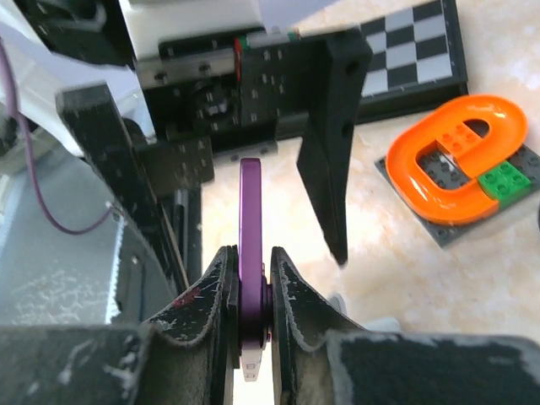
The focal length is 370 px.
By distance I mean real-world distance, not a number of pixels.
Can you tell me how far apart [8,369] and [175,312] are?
5.1 cm

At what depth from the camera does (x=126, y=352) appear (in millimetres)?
33

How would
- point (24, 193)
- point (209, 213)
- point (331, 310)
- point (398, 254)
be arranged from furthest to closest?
1. point (24, 193)
2. point (209, 213)
3. point (398, 254)
4. point (331, 310)

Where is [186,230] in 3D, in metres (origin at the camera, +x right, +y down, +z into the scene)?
(-0.128, 0.043, 0.555)

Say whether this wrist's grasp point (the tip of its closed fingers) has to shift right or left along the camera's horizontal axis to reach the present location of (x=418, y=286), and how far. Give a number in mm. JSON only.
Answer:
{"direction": "right", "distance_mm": 153}

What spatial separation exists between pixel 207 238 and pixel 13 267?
1.496 ft

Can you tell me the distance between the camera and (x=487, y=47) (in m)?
0.456

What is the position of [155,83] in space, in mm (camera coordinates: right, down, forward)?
(-52, -54, 164)

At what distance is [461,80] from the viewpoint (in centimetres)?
40.5

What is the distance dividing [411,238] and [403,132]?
4.76 inches

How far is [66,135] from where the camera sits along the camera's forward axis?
0.450 meters

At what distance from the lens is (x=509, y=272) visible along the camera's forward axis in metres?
0.333

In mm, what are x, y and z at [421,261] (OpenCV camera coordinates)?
(155, 60, 373)

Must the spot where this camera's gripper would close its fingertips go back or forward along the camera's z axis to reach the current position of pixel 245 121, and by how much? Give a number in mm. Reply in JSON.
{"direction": "forward", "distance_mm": 45}

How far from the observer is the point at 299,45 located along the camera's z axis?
165 mm

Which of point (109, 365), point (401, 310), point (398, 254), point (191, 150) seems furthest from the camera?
point (398, 254)

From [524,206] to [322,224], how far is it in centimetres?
25.1

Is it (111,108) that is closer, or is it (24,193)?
(111,108)

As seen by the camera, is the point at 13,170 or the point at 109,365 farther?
the point at 13,170

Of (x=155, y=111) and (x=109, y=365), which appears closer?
(x=109, y=365)

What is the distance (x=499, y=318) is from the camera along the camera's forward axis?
32.0 centimetres

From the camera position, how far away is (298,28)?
66.2cm

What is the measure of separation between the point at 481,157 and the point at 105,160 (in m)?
0.357

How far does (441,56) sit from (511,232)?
223 mm

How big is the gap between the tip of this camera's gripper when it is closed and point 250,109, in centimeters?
8.0

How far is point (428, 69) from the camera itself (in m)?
0.434

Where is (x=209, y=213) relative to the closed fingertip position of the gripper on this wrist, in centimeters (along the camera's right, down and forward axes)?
(-8.4, -0.6, 39.3)
